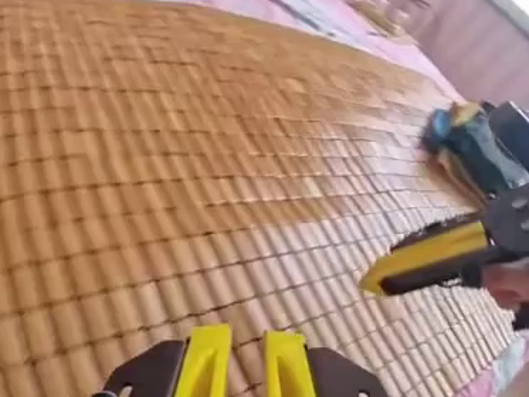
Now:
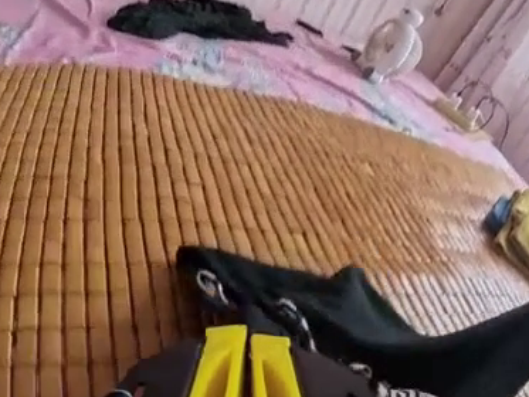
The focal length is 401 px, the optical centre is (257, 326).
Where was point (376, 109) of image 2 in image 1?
[296, 12]
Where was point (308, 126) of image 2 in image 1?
[222, 37]
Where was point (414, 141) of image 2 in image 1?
[340, 47]
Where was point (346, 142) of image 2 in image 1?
[268, 55]
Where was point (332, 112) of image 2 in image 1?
[248, 18]
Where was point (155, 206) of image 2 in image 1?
[33, 171]
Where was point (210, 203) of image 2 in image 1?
[108, 153]
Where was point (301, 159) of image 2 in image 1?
[217, 79]
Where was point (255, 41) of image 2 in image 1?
out of view
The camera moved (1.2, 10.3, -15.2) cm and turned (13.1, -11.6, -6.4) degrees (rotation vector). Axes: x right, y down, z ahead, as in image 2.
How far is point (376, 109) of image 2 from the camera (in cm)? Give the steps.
Same point in image 1: (296, 12)
Lens distortion: too large to triangulate
Depth ~ 144.0 cm
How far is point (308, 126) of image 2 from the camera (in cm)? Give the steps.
Same point in image 1: (222, 37)
Lens distortion: too large to triangulate
Depth ~ 111.2 cm
